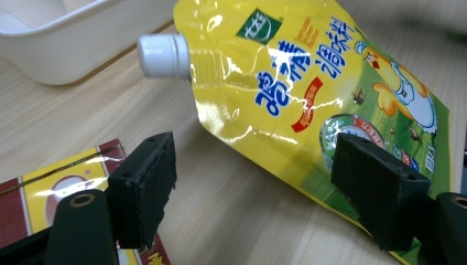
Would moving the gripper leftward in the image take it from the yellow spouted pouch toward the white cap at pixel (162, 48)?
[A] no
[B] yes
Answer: B
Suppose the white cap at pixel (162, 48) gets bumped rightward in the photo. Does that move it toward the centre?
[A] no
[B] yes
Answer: B
